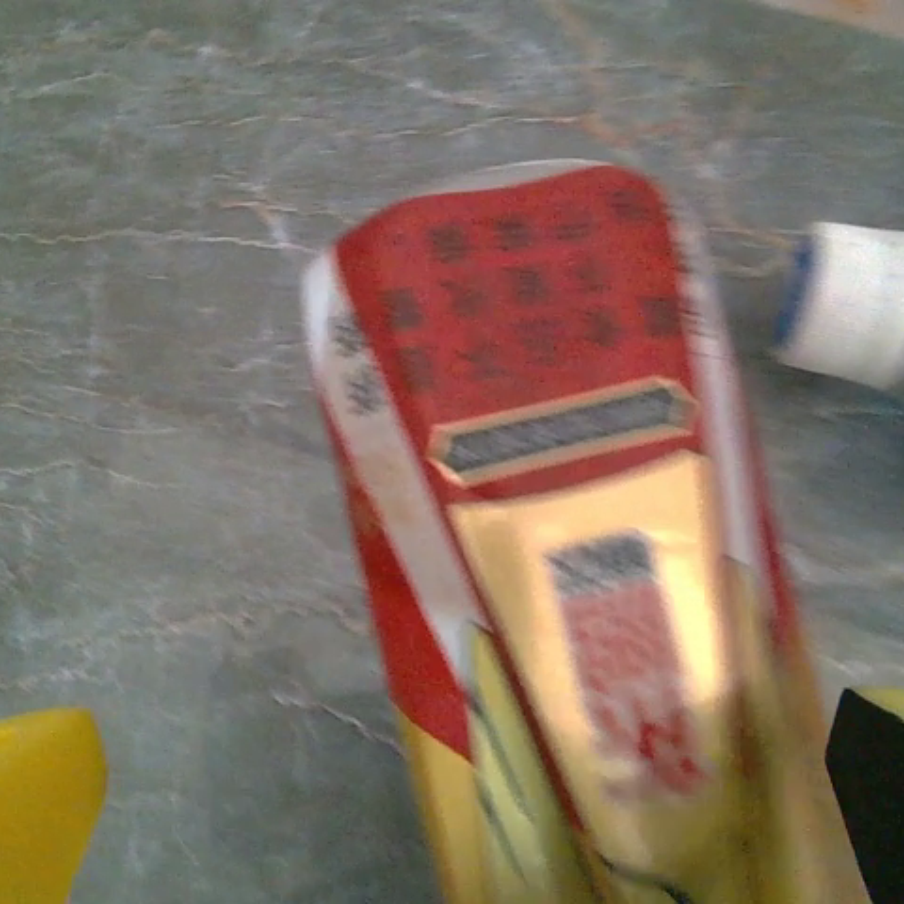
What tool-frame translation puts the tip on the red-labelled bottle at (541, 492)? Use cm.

right by 1.0 centimeters, up by 2.4 centimeters, forward by 1.9 centimeters

